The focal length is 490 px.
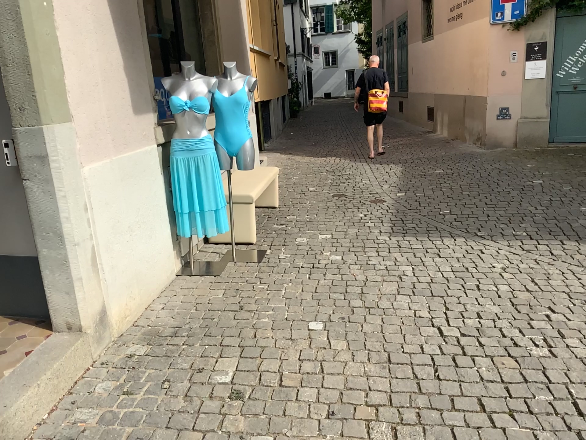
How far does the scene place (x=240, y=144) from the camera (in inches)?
151

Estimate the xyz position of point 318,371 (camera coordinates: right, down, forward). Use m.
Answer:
(0.15, 0.76, 2.46)

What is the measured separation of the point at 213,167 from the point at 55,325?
153cm

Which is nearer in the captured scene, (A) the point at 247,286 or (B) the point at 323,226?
(A) the point at 247,286

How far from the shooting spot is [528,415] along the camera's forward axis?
212 cm

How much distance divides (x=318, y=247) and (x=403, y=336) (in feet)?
5.38

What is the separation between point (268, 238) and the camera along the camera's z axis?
4605 millimetres

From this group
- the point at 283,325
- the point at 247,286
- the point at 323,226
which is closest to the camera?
the point at 283,325

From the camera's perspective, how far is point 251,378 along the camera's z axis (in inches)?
95.0

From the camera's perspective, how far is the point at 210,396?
228 centimetres

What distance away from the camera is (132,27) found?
3158mm

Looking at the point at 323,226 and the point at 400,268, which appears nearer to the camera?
the point at 400,268

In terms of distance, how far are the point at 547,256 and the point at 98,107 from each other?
11.6ft

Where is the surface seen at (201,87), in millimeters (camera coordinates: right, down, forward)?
(-632, -971, 3561)

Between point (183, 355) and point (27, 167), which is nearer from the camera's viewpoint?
point (27, 167)

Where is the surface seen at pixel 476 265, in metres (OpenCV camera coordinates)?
(1.46, 0.35, 3.79)

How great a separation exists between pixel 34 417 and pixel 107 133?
1545mm

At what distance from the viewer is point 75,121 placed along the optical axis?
8.18 ft

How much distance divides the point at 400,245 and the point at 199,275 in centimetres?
177

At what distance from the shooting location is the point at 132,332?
2.91 metres

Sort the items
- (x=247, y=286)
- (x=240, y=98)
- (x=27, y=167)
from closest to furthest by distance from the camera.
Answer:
(x=27, y=167)
(x=247, y=286)
(x=240, y=98)

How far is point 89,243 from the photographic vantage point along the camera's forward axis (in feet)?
8.57

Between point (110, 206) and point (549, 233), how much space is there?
3874 millimetres
